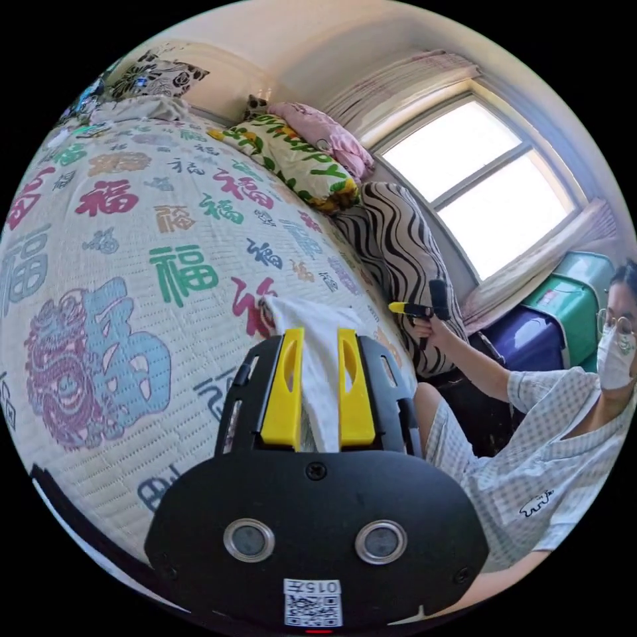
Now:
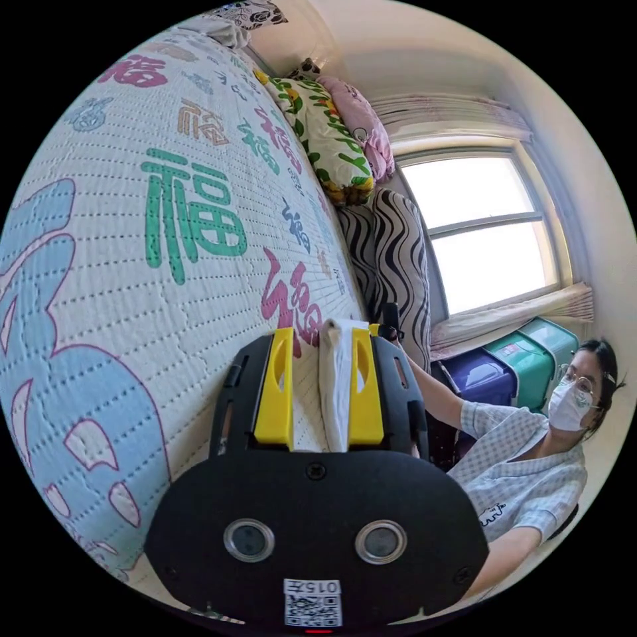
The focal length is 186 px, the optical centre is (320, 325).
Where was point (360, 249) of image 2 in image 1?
[365, 246]
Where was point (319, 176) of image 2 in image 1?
[303, 197]
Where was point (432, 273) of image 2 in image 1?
[444, 244]
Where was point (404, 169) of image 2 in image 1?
[385, 155]
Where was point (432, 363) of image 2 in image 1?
[471, 336]
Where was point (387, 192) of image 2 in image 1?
[369, 185]
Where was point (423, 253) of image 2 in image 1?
[424, 228]
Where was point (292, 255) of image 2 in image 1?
[258, 275]
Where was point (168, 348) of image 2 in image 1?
[176, 333]
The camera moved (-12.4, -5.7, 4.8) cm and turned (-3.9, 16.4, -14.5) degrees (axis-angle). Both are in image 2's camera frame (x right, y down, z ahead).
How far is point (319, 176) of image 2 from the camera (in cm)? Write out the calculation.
Match in image 1: (303, 197)
Lens distortion: too large to triangulate
Estimated depth ≈ 64.3 cm
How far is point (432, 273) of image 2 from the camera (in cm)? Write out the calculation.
Match in image 1: (444, 244)
Lens distortion: too large to triangulate
Estimated depth ≈ 108.7 cm
